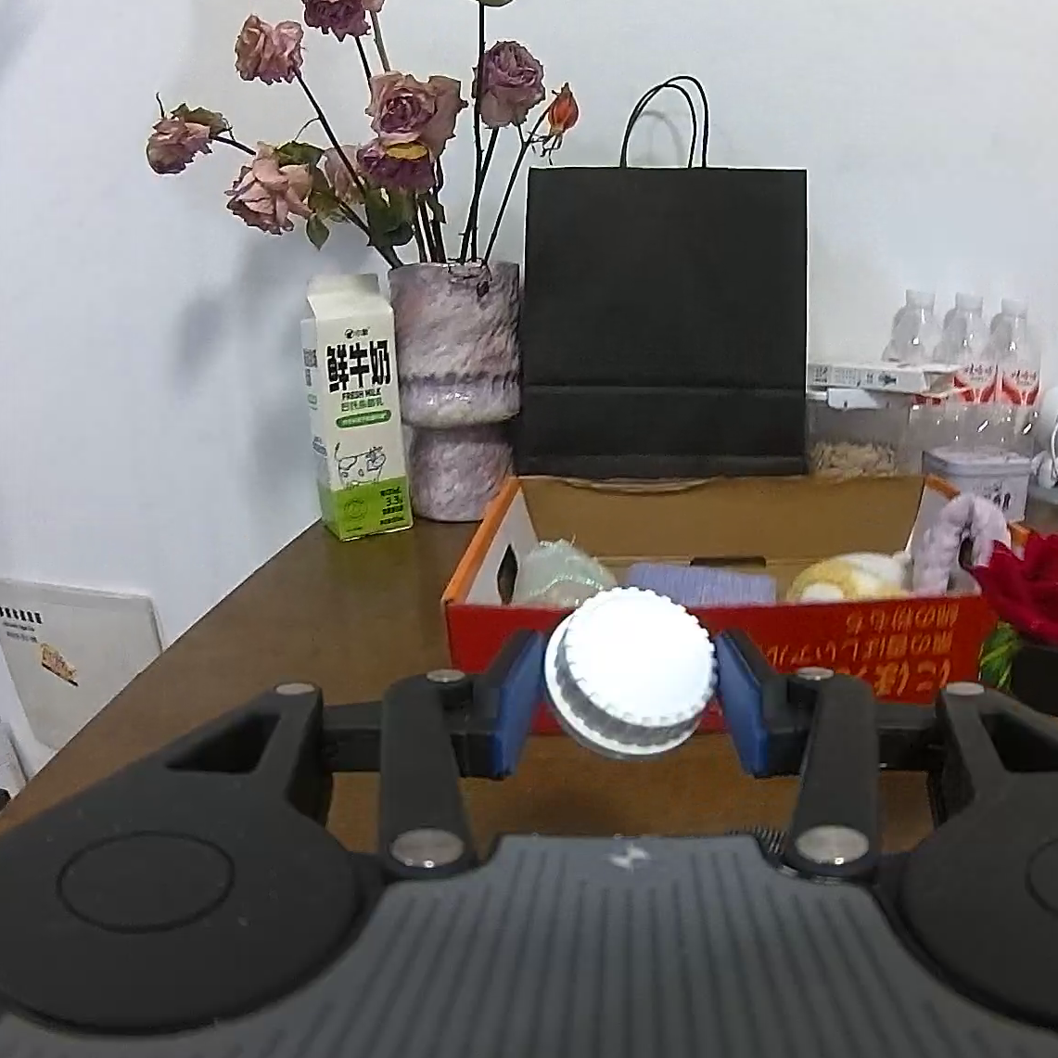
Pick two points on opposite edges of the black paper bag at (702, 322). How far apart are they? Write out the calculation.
Actual size: about 25.4 cm
Edge pixels: (522, 321), (806, 324)
Apparent size = sqrt((806 - 522)^2 + (324 - 321)^2) = 284 px
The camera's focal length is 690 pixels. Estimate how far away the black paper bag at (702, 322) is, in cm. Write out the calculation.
Distance from the camera = focal length * actual size / apparent size = 690 * 25.4 / 284 = 61.7 cm
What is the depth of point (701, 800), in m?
0.269
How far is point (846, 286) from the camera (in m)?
0.705
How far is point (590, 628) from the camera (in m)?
0.147
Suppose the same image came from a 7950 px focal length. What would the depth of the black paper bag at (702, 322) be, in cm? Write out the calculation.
Distance from the camera = focal length * actual size / apparent size = 7950 * 25.4 / 284 = 711.0 cm
